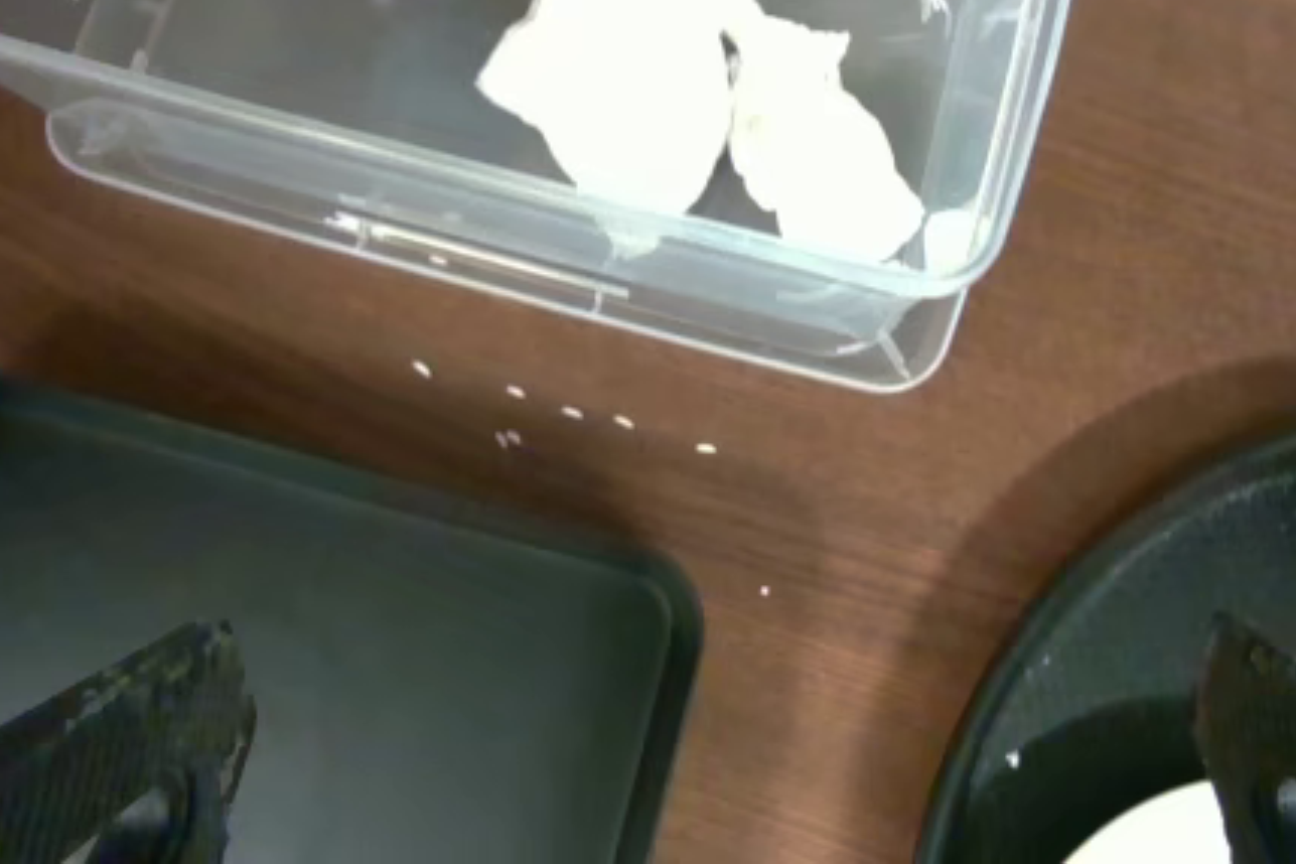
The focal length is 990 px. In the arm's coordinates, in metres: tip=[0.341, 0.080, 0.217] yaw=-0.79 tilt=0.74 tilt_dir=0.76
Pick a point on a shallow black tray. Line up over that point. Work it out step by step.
Shallow black tray: pixel (7, 527)
Going straight down, the gripper lands at: (714, 625)
Offset right in the image ≈ -0.231 m
Offset up in the image ≈ 0.029 m
Image right, in the arm's axes = (cos(yaw), sin(yaw)) = (cos(-0.79), sin(-0.79)) = (0.704, -0.710)
Image up, in the arm's axes = (-sin(yaw), cos(yaw)) = (0.710, 0.704)
Move = offset right × image right + offset up × image up = -0.231 × (0.704, -0.710) + 0.029 × (0.710, 0.704) = (-0.142, 0.184) m
New position = tip + move = (0.341, 0.080) + (-0.142, 0.184) = (0.199, 0.264) m
Distance to move = √((-0.142)² + 0.184²) = 0.232 m
Lined up already (within 0.02 m)? 0.232 ≥ 0.02, so no
